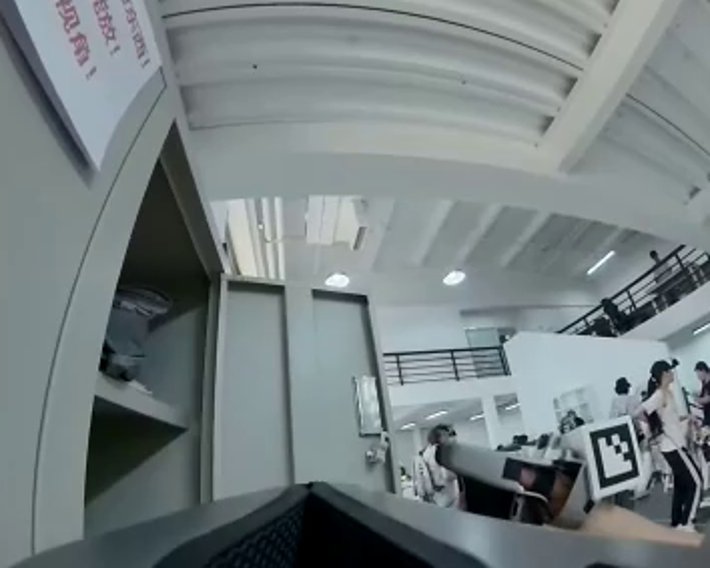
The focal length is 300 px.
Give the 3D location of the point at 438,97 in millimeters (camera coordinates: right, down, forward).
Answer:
(397, -861, 1346)

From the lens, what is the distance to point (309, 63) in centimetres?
112.5

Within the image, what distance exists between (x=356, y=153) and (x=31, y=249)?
1.279 m

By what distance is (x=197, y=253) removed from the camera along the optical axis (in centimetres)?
38.5

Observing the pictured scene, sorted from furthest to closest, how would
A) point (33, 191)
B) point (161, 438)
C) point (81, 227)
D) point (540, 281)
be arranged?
point (540, 281) > point (161, 438) > point (81, 227) > point (33, 191)

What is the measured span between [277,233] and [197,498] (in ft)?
15.792

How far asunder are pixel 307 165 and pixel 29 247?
4.152ft

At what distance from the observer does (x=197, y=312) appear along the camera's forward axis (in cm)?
42.9

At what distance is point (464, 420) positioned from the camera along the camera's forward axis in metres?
6.479

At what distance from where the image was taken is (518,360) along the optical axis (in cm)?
634.2

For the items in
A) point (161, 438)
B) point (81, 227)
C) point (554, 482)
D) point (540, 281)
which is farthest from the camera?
point (540, 281)

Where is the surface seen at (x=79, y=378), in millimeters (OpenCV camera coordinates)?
(-120, 37, 95)

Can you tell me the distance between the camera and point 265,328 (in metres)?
0.431

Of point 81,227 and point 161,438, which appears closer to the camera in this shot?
point 81,227

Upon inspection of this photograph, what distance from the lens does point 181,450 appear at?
0.318 metres

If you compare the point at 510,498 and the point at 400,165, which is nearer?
the point at 510,498

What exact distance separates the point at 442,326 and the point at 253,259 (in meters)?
4.337

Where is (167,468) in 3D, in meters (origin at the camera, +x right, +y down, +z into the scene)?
(-0.243, 0.239, 0.301)

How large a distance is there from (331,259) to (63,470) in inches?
226.60

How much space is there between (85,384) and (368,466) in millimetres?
385

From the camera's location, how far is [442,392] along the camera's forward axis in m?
6.359

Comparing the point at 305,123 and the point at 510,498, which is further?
the point at 305,123

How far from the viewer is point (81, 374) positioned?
0.097 metres
